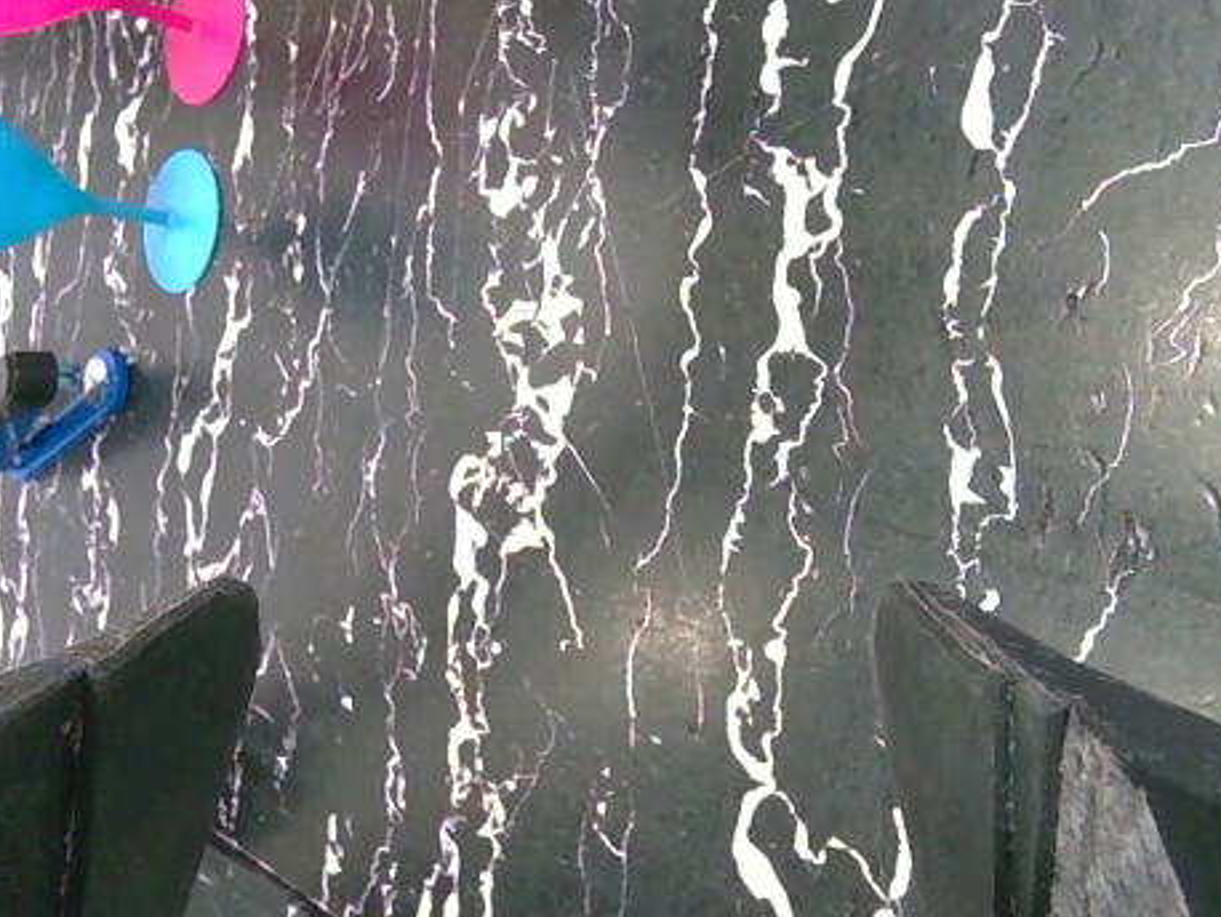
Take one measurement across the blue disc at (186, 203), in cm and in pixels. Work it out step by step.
True size ≈ 7.4 cm
Edge pixels: (174, 292), (194, 150)
Size in pixels = √((194 - 174)² + (292 - 150)²) = 143 px
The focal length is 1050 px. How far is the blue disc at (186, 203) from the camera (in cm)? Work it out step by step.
Depth = focal length · true size / size in pixels = 1050 · 7.4 / 143 = 54.3 cm
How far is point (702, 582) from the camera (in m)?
0.340
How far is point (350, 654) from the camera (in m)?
0.457
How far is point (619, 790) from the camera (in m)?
0.362
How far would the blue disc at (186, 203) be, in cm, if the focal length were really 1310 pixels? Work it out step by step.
Depth = focal length · true size / size in pixels = 1310 · 7.4 / 143 = 67.8 cm
